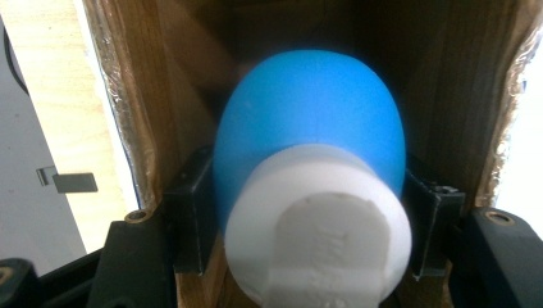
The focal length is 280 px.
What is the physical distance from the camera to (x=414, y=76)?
0.12m

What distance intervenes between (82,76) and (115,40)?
0.776ft

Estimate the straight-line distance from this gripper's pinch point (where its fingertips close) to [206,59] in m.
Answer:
0.08

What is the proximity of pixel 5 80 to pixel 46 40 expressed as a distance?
969 millimetres

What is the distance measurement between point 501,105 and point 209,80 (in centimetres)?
11.2

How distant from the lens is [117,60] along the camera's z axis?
67mm

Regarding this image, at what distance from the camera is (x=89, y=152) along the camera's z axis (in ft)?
0.92

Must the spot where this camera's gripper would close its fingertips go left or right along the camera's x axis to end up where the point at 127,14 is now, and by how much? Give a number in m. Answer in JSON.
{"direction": "left", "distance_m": 0.047}

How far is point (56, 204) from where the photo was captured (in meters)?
1.08

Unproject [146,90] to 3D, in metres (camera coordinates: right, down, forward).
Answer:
(-0.031, -0.016, 0.068)

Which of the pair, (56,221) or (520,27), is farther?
(56,221)

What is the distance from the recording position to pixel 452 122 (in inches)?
3.44

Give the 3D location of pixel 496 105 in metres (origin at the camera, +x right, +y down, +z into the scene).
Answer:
(0.056, -0.012, 0.068)

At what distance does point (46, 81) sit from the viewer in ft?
0.85

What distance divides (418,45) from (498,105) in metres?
0.05

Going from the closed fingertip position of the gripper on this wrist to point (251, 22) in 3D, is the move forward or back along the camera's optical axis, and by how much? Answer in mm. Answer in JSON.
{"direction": "forward", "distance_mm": 105}

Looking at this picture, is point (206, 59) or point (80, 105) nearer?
point (206, 59)

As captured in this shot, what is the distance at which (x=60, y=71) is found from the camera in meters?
0.26

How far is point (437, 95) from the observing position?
0.10 metres

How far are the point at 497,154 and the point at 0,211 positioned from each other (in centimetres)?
155.8

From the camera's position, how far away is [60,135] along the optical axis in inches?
10.92

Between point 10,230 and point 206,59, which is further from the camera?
point 10,230

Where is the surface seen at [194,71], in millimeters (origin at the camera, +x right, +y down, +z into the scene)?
(-34, -36, 121)

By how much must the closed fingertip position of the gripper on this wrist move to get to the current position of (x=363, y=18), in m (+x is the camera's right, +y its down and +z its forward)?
(0.056, -0.104, 0.084)

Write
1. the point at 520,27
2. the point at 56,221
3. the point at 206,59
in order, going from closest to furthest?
the point at 520,27, the point at 206,59, the point at 56,221

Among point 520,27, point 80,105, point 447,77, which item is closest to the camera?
point 520,27

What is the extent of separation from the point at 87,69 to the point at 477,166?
29.7 centimetres
